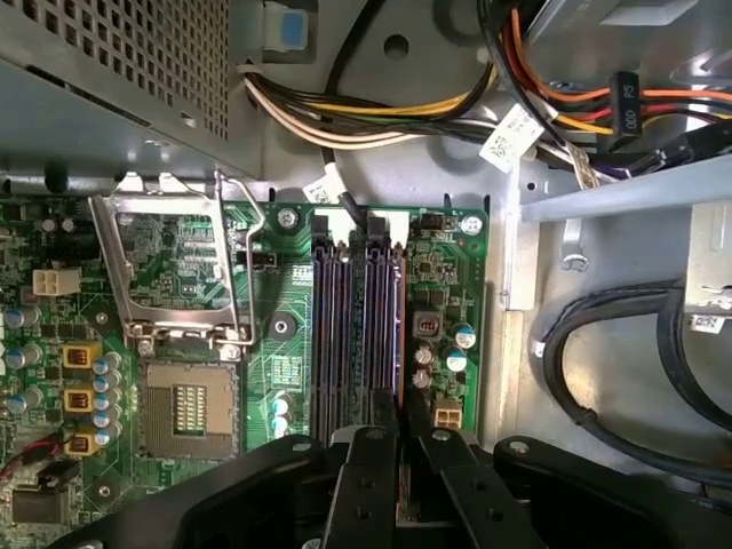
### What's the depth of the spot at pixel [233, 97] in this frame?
14.9 centimeters

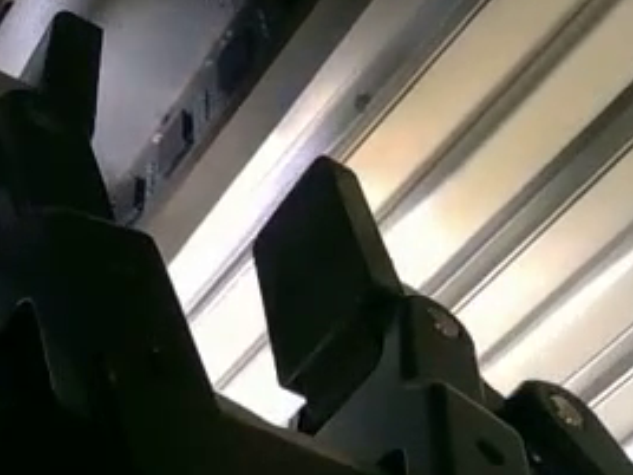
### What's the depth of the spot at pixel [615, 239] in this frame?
19.2 centimeters

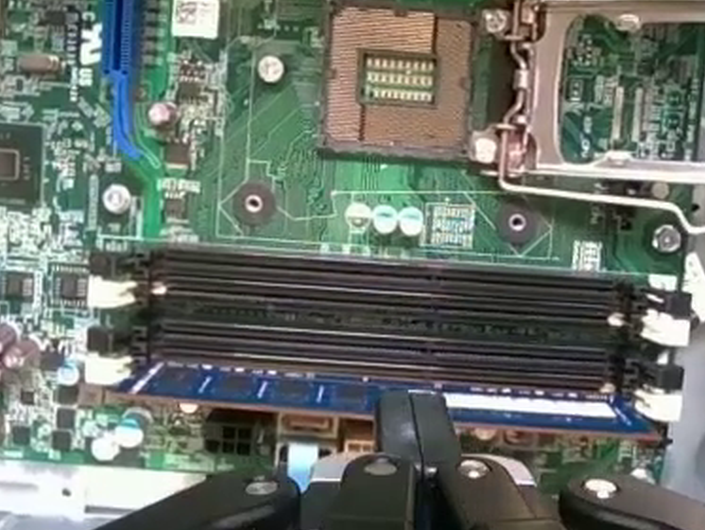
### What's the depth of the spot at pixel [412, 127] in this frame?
20.6 centimeters

